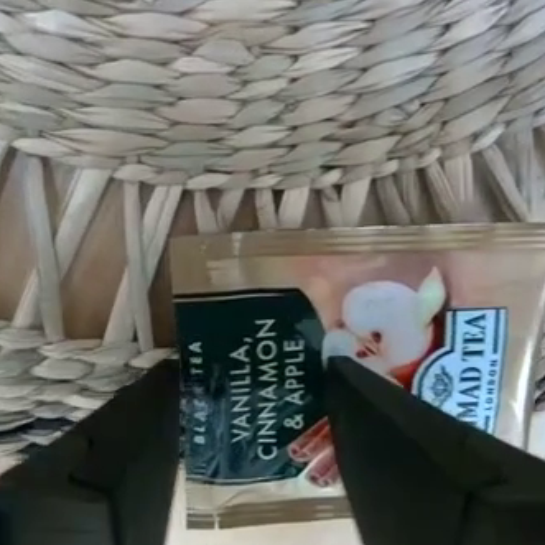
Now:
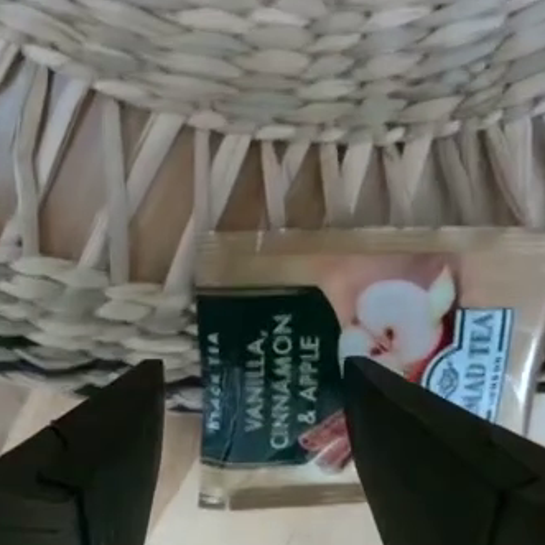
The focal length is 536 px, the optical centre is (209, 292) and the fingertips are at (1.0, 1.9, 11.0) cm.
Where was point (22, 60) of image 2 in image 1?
out of view
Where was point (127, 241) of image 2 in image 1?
[60, 299]
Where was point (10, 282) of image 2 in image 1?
out of view
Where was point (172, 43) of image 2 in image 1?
[92, 97]
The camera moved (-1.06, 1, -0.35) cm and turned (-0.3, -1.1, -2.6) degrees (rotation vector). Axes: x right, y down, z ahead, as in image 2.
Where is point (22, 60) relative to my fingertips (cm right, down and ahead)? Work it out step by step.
In image 1: out of view, so can't triangulate
Depth ~ 9.7 cm
Right of the camera = (x - centre x) * depth / focal length = (22 - 209) * 9.7 / 536 = -3.4 cm
Down from the camera = (y - centre y) * depth / focal length = (60 - 292) * 9.7 / 536 = -4.2 cm
Offset = (right, down, depth) - fingertips = (-3.4, -4.2, 9.7) - (1.0, 1.9, 11.0) = (-4.4, -6.1, -1.3) cm
Between the fingers? no
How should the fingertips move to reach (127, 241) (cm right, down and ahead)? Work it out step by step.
In image 1: (60, 299)
Lens distortion: small
Without the rotation = (60, 299) rotated by (0.3, 1.1, 2.6) degrees = (71, 290)
Disparity in x = 71 - 127 = -56 px
Pixels from centre = 71 - 209 = -138 px
Depth = (focal length * move right - pixels from centre * move ahead) / disparity = (536 * (-1.06) - (-138) * (-0.35)) / (-56) = (-568.16 - 48.3) / (-56) = -616.46 / (-56) = 11.0 cm
Right of the camera = (x - centre x) * depth / focal length = (127 - 209) * 11.0 / 536 = -1.7 cm
Down from the camera = (y - centre y) * depth / focal length = (241 - 292) * 11.0 / 536 = -1.0 cm
Offset = (right, down, depth) - fingertips = (-1.7, -1.0, 11.0) - (1.0, 1.9, 11.0) = (-2.7, -2.9, 0.0) cm
Between the fingers? no
